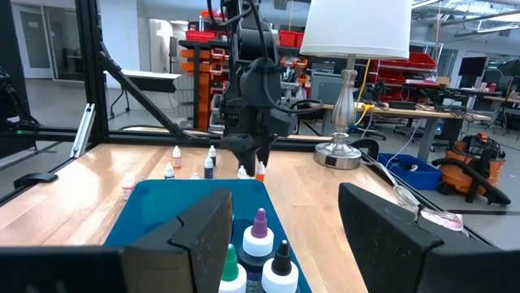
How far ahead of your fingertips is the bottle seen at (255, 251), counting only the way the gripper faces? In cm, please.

8.6 centimeters

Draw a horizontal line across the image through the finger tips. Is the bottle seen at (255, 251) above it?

no

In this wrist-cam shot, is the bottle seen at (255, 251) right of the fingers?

no

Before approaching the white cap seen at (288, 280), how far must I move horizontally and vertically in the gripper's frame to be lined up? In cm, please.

right 1.0 centimeters, down 10.3 centimeters

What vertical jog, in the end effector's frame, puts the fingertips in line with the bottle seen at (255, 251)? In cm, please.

down 10.9 centimeters

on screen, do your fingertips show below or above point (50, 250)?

above

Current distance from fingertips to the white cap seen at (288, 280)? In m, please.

0.115 meters

